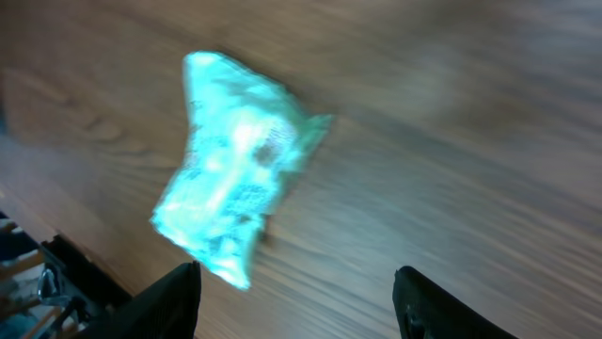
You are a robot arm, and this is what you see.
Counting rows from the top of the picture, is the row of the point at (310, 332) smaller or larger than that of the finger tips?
Larger
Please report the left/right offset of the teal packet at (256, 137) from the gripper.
2.2 cm to the left
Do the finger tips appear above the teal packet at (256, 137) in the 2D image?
No
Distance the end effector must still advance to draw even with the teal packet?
Roughly 7.6 cm
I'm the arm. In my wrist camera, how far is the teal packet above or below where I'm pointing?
2.1 cm up
